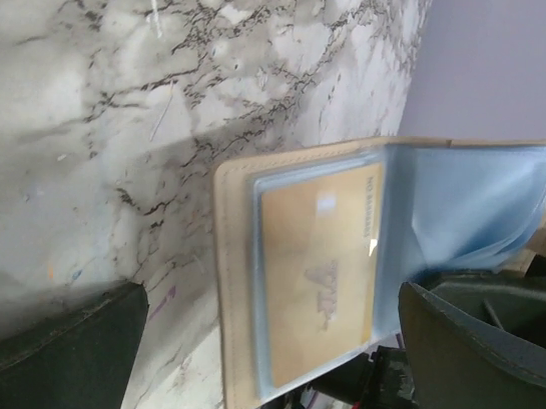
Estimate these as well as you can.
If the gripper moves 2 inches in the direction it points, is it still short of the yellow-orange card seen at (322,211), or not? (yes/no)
no
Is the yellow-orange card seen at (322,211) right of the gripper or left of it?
right
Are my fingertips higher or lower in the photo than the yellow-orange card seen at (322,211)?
lower
